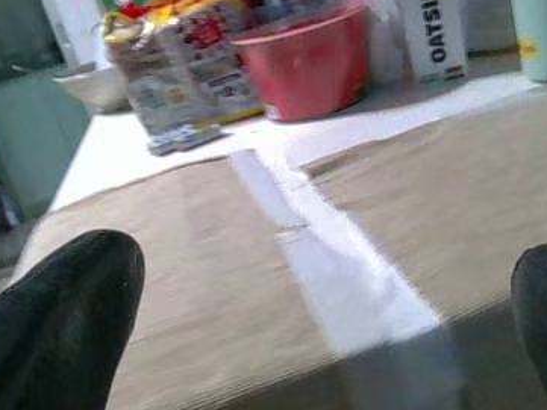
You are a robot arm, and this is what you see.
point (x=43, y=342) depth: 6.9 cm
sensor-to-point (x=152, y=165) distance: 55.8 cm
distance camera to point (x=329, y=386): 22.9 cm
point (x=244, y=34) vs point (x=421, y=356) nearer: point (x=421, y=356)
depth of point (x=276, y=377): 23.1 cm
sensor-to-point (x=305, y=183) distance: 40.8 cm
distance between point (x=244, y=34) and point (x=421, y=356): 39.8 cm
